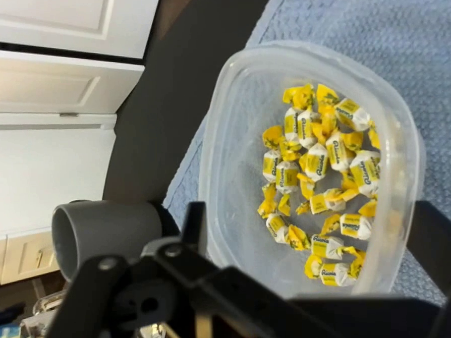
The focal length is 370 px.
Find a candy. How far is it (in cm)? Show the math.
Pixel: (364, 168)
Edges: (363, 194), (365, 150)
Apparent size = sqrt((365 - 363)^2 + (194 - 150)^2) = 44 px
True size ≈ 2.4 cm
Distance = focal length * true size / apparent size = 370 * 2.4 / 44 = 20.2 cm
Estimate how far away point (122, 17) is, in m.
1.627
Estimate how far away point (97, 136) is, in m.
2.153
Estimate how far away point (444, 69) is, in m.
0.204
